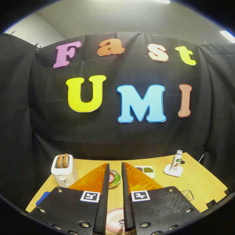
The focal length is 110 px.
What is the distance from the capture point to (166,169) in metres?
0.61

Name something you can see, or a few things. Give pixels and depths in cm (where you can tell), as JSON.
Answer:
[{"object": "wooden table", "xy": [200, 183]}, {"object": "divided white dish", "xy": [147, 170], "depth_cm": 61.4}, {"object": "pink plate", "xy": [111, 218]}, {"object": "bottle", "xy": [176, 161], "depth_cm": 54.5}, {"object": "white toaster", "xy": [64, 169], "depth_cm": 38.2}, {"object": "wire cutlery holder", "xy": [188, 194]}]

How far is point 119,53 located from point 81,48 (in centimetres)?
30.6

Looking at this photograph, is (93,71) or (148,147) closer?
(93,71)

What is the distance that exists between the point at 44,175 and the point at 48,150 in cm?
35.0

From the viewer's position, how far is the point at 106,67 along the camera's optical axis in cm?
63.1

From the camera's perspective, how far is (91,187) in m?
0.08

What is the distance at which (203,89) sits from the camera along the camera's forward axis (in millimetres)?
672

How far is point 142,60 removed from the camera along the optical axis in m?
0.63

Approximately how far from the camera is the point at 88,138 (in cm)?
70.4

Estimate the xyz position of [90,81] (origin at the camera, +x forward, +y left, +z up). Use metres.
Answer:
(0.645, 0.180, 0.275)

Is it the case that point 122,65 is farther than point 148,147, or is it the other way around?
point 148,147

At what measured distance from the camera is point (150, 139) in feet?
2.39

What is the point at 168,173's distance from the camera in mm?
562

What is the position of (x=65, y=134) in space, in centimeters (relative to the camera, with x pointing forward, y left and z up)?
(69.3, 38.1, -14.5)

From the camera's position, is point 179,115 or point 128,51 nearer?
point 128,51

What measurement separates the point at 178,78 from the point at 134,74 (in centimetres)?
35.6

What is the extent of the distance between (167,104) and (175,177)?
599 mm
